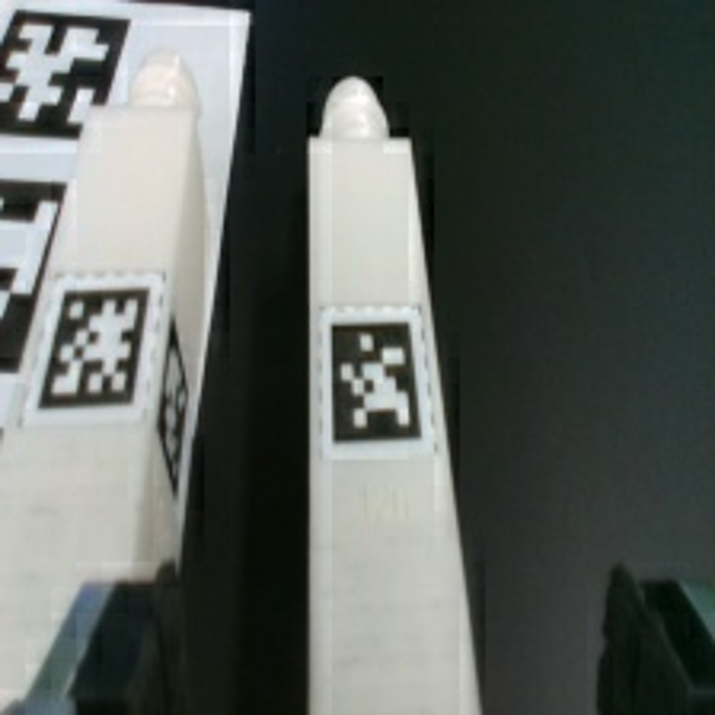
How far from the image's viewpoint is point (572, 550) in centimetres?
13.8

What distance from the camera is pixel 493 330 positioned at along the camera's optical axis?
6.56 inches

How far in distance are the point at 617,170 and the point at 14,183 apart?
22.5 cm

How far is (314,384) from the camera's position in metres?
0.12

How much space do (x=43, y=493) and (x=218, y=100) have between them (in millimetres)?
125

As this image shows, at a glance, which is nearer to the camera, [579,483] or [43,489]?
[43,489]

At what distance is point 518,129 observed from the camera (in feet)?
0.69

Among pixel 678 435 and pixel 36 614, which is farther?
pixel 678 435

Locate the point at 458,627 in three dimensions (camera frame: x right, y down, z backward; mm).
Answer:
(18, 29, -95)

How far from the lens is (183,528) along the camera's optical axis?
0.434ft

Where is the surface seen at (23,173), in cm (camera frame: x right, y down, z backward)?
(-11.9, -3.5, -17.8)

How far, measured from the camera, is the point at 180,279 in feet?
0.43

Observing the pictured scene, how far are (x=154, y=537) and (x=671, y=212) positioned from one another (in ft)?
0.63

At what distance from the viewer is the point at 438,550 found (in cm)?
10.1

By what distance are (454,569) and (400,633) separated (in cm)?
1.3

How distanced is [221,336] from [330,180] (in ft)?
0.15

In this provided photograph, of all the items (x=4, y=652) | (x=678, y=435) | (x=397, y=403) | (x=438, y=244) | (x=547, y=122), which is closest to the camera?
(x=4, y=652)

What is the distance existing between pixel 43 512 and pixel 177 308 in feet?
0.13

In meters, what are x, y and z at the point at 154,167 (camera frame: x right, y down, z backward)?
(-0.057, -0.028, -0.138)

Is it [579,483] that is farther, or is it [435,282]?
[435,282]

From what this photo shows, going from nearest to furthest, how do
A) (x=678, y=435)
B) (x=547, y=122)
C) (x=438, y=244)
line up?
(x=678, y=435)
(x=438, y=244)
(x=547, y=122)

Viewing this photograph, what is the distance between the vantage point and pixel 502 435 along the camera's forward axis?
15.1 centimetres

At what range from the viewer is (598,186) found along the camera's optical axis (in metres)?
0.20
